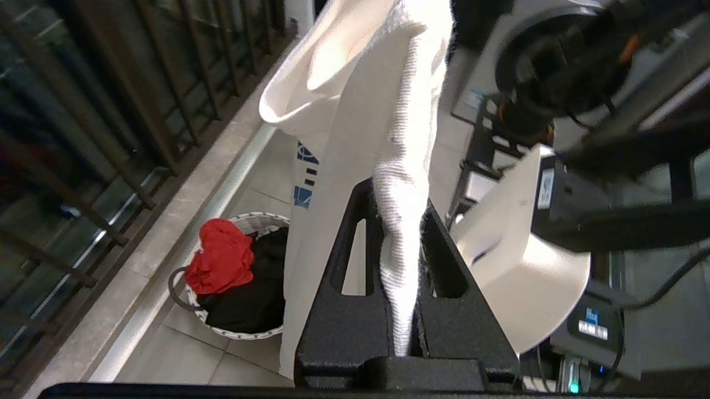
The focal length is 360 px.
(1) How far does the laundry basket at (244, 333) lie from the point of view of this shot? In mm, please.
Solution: 945 mm.
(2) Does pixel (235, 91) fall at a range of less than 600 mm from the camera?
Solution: No.
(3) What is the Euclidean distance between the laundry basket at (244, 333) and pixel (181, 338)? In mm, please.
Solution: 369 mm.
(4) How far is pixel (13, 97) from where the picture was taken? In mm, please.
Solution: 632 mm.
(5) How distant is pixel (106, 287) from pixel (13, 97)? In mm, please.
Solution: 509 mm.
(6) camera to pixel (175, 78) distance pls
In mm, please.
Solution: 933 mm.
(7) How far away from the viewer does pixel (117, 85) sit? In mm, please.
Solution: 796 mm.
